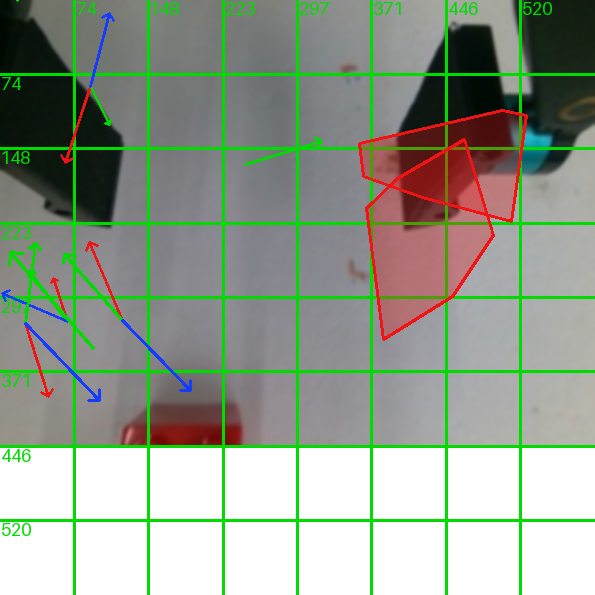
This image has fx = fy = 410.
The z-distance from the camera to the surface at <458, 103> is 71 mm.
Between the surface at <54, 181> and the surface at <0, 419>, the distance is 105 mm.
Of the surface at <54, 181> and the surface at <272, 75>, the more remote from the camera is the surface at <272, 75>.
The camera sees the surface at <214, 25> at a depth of 189 mm.
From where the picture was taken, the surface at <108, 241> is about 155 mm away.
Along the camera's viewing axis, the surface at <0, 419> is 134 mm out.
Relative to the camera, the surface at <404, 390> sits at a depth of 161 mm.
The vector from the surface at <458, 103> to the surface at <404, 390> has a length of 127 mm.
